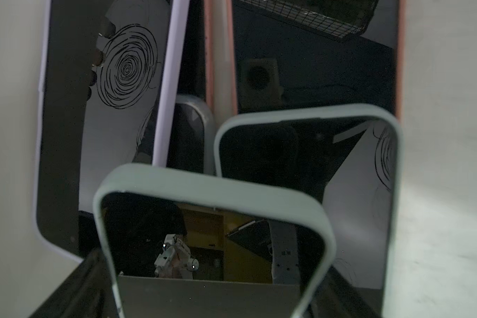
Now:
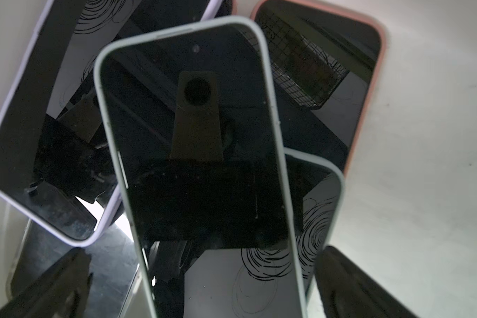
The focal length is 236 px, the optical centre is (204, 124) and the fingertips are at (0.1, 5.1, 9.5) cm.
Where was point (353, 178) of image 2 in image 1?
[411, 106]
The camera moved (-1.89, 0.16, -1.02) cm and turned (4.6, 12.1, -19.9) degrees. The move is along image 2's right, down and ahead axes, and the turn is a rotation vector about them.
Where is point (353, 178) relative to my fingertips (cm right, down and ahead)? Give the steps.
Same point in image 1: (411, 106)
Lens distortion: small
Corrected for the turn = (411, 106) rotated by (-4.6, -12.1, 19.9) degrees = (329, 180)
Shift in x = 329 - 353 = -24 px
Pixels from centre = 329 - 204 = 125 px
Depth = (focal length * move right - pixels from centre * move ahead) / shift = (236 * (-1.89) - 125 * (-1.02)) / (-24) = (-446.04 - (-127.5)) / (-24) = -318.54 / (-24) = 13.3 cm
Right of the camera: about 8.5 cm
Down from the camera: about 2.8 cm
Offset = (right, down, depth) - fingertips = (8.5, 2.8, 13.3) - (0.1, 5.1, 9.5) = (8.4, -2.3, 3.8) cm
Between the fingers? no
